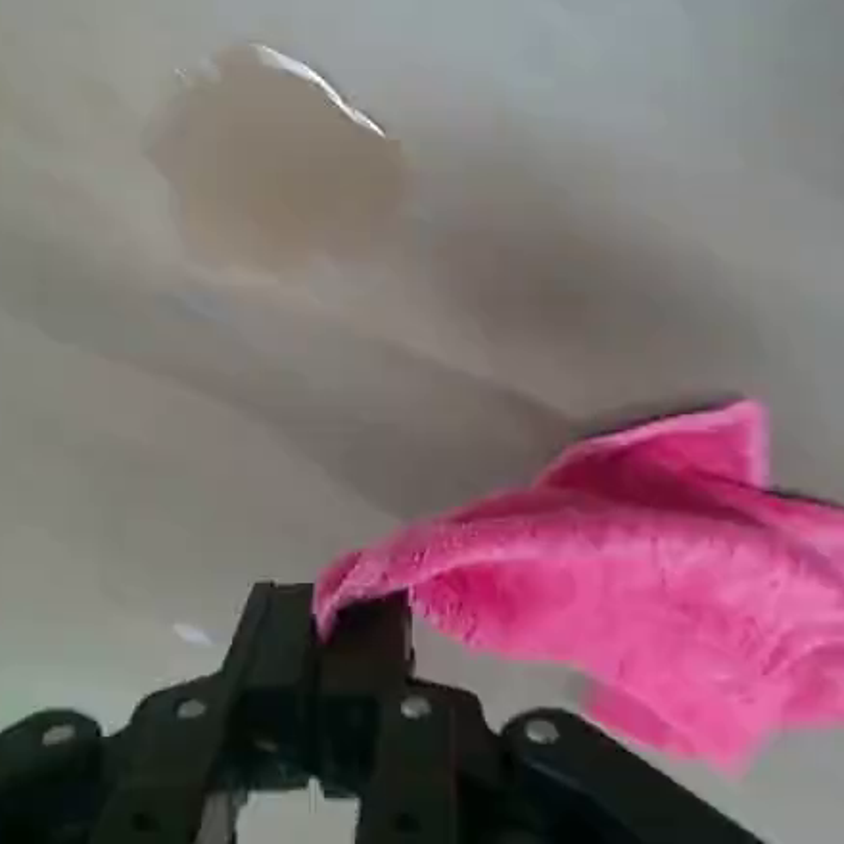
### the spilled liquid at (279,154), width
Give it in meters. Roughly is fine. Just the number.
0.09

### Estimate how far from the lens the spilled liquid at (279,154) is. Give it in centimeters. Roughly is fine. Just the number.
26

